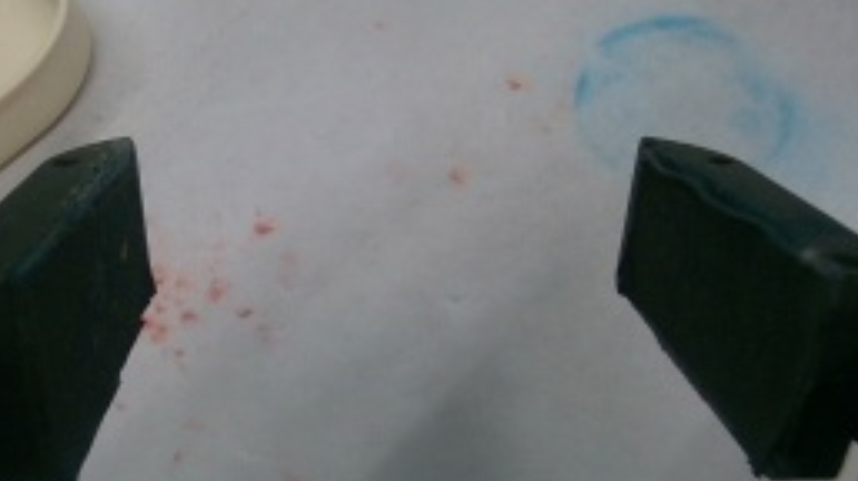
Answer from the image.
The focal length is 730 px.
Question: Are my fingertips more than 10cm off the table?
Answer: No

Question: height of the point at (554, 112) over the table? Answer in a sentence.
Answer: It's 0.0cm up.

